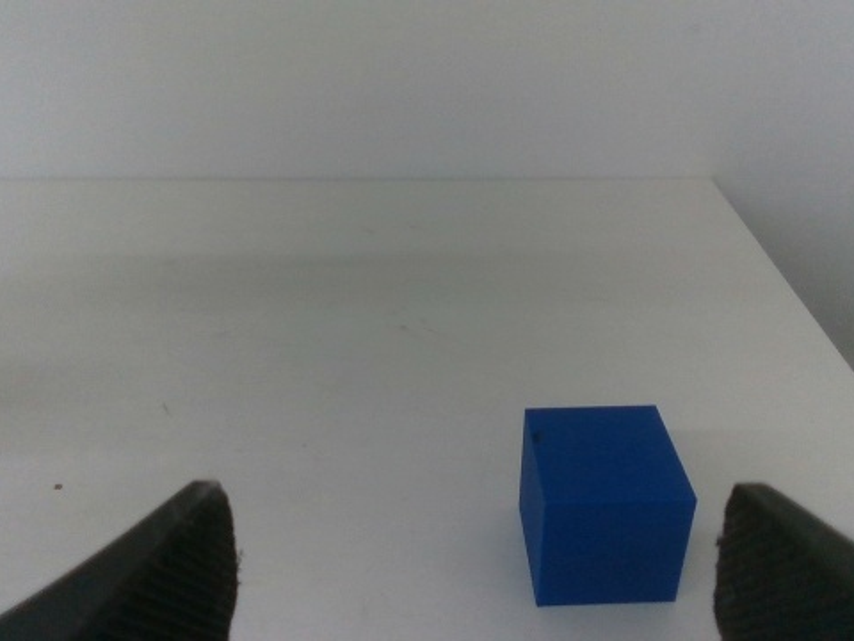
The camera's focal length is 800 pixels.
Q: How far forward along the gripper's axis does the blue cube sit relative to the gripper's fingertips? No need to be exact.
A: Around 13 cm forward.
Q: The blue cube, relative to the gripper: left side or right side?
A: Right, I think.
